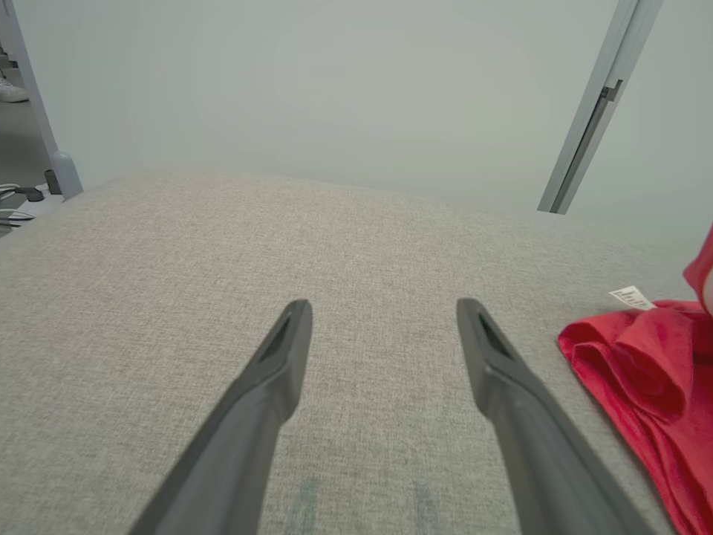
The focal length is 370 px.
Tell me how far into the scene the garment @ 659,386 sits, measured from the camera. about 17.2 centimeters
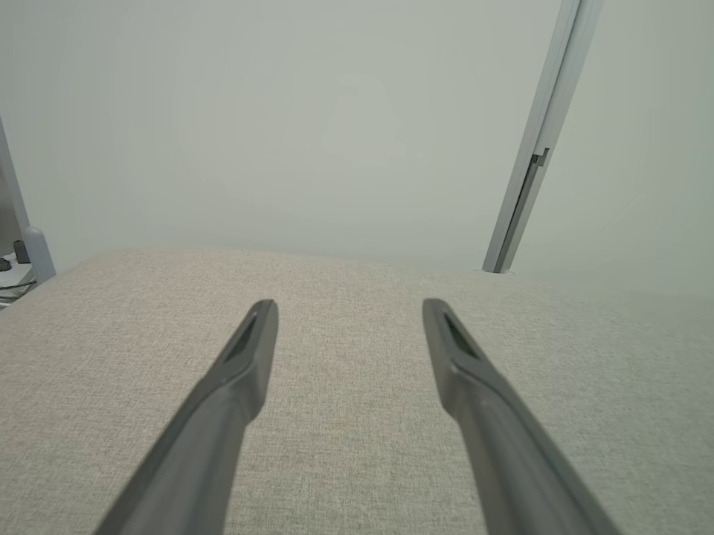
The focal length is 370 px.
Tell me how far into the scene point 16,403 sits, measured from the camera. about 23.2 centimeters
